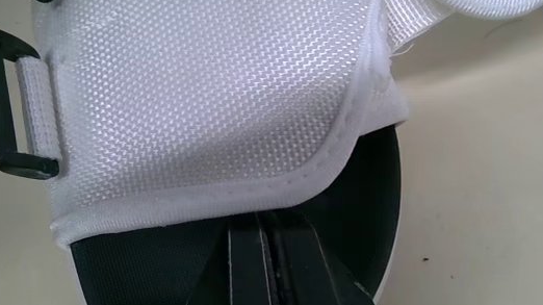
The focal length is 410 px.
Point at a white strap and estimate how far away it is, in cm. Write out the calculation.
Pixel: (32, 70)
Edge pixels: (30, 57), (45, 156)
Apparent span = √((45 - 30)² + (156 - 57)²) = 100 px
Actual span ≈ 2.5 cm
Distance = focal length × actual span / apparent span = 410 × 2.5 / 100 = 10.2 cm
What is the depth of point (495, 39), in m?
0.14
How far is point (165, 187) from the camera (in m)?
0.09
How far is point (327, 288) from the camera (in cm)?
6.5
